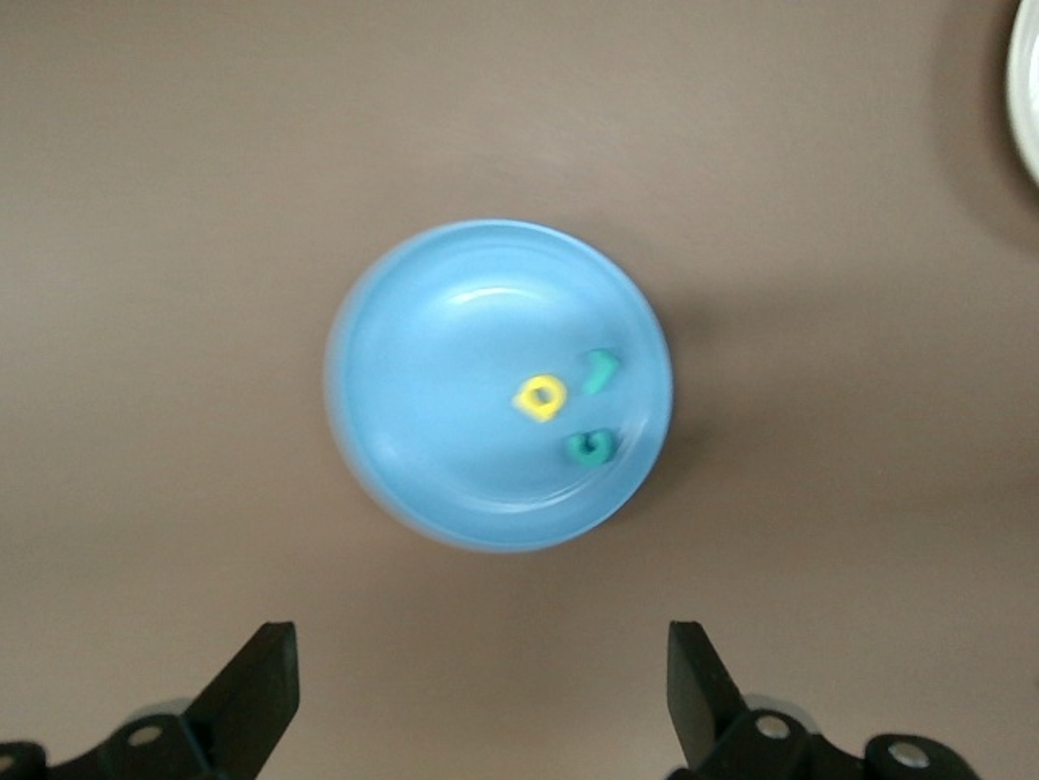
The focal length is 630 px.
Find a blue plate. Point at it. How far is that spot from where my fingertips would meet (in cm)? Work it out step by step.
Where the fingertips would meet: pixel (485, 635), depth: about 16.4 cm
Blue plate: pixel (499, 366), depth: about 38.0 cm
Ahead = object depth - fingertip depth = 38.0 - 16.4 = 21.6 cm
Right of the fingertips: about -0.5 cm
Down from the fingertips: about -8.1 cm
Distance = sqrt(ahead^2 + right^2 + down^2) = sqrt(21.6^2 + (-0.5)^2 + (-8.1)^2) = 23.1 cm
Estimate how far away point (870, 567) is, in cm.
39.5
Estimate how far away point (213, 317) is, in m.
0.393
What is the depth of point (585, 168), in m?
0.353
